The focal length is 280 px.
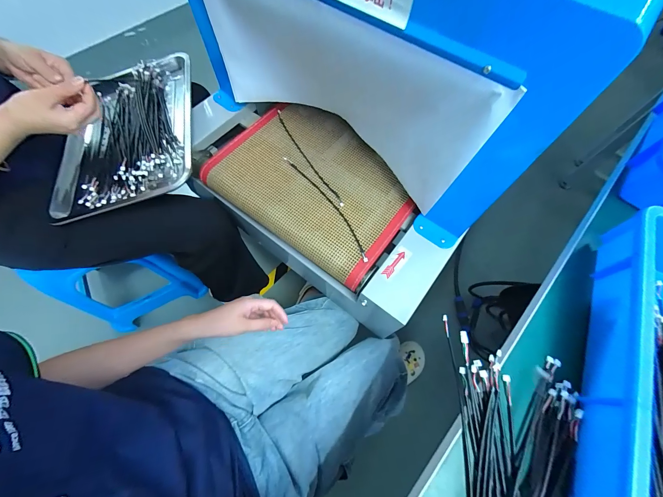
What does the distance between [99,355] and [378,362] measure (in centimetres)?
44.1

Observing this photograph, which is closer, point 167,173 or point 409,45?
point 409,45

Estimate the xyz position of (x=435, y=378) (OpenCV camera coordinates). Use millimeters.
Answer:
(390, 489, 1052)

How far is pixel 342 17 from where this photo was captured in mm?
339

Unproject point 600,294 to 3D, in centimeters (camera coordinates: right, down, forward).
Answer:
(31.4, 5.4, 32.6)

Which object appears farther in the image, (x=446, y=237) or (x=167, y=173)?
(x=167, y=173)

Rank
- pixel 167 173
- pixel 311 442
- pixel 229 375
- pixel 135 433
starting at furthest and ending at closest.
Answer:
pixel 167 173 > pixel 229 375 > pixel 311 442 > pixel 135 433

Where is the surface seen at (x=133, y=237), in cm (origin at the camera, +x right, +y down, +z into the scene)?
(-42.5, -2.3, 60.1)

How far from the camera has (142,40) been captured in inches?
70.46

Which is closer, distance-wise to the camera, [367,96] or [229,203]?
[367,96]

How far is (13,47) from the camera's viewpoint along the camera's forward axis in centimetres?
50.5

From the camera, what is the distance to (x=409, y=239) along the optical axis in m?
0.50

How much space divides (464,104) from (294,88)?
34.6 cm

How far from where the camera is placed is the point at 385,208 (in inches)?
21.29

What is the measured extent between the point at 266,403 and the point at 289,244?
28.7 centimetres

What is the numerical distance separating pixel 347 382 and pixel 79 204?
611 mm

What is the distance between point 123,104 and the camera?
634 mm

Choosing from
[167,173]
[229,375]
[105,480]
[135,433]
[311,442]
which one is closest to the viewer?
[105,480]

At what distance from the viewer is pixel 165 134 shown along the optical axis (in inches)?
23.08

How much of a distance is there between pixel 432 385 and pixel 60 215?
1172 mm

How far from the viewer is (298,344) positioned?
54.3 cm

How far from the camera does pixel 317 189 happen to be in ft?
1.81

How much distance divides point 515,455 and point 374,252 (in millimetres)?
312
